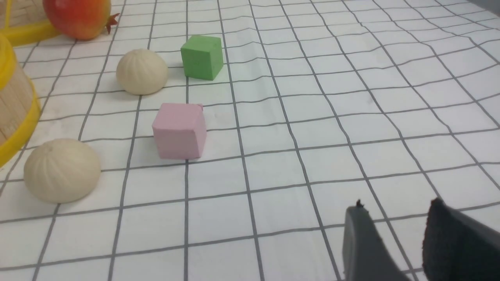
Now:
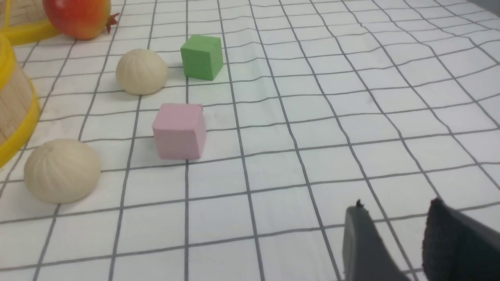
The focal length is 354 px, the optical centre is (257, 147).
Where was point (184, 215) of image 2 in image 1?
[184, 215]
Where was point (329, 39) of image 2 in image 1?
[329, 39]
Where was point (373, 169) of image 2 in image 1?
[373, 169]
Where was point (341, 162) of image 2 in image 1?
[341, 162]
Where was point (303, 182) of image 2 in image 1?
[303, 181]
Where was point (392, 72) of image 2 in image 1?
[393, 72]
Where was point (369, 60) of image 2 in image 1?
[369, 59]
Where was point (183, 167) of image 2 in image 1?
[183, 166]
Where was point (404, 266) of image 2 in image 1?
[404, 266]
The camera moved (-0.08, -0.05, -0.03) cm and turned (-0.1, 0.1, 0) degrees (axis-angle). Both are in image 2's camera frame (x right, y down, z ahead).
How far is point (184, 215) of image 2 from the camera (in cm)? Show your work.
In image 1: (184, 215)
Lens distortion: small
With the camera's turn undone = (184, 215) rotated by (0.1, -0.1, 0) degrees = (183, 214)
Parallax in x = 183 - 184 = -1 px, too small to triangulate
Estimated depth ≈ 26.4 cm
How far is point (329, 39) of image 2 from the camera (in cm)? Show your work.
In image 1: (329, 39)
Lens distortion: small
With the camera's turn undone = (329, 39) rotated by (0.1, -0.1, 0) degrees = (328, 38)
Parallax in x = 328 - 329 = -1 px, too small to triangulate
Estimated depth ≈ 45.5 cm
